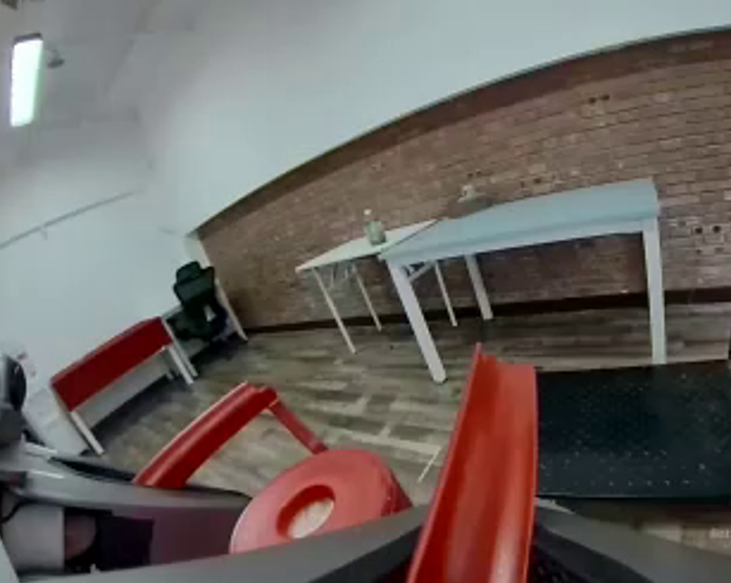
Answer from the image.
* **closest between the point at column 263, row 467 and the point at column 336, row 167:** the point at column 263, row 467
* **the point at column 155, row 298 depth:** 13.7 feet
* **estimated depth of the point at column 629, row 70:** 4.2 feet
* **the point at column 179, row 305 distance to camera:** 13.2 feet
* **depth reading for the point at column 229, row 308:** 14.9 feet
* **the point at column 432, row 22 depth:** 5.7 feet
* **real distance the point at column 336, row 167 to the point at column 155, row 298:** 9.2 feet
